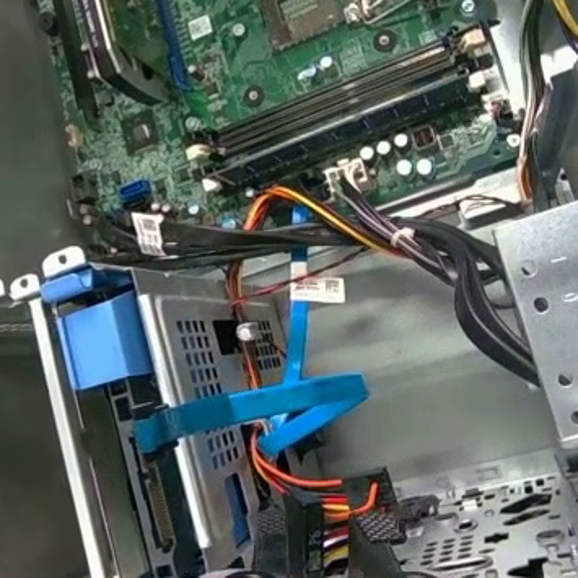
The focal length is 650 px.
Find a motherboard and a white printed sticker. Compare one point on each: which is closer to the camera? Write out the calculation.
Motherboard: at (256, 41), depth: about 35.7 cm
White printed sticker: at (147, 223), depth: about 29.0 cm
Comparison: 29.0 < 35.7
Closer to the camera: white printed sticker
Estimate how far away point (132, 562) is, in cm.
21.6
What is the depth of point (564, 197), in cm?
25.1
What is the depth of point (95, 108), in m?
0.39
